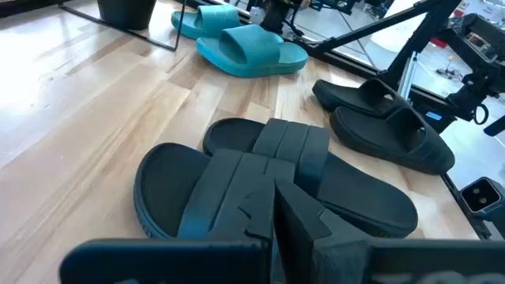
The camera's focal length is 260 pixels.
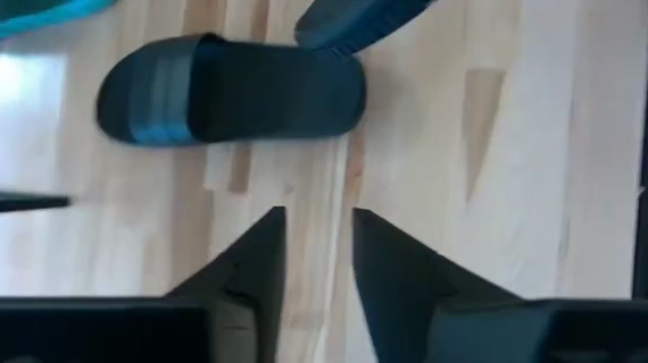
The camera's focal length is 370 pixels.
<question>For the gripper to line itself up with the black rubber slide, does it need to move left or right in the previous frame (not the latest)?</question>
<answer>Right.</answer>
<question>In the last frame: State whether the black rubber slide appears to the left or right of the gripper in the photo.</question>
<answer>Left.</answer>
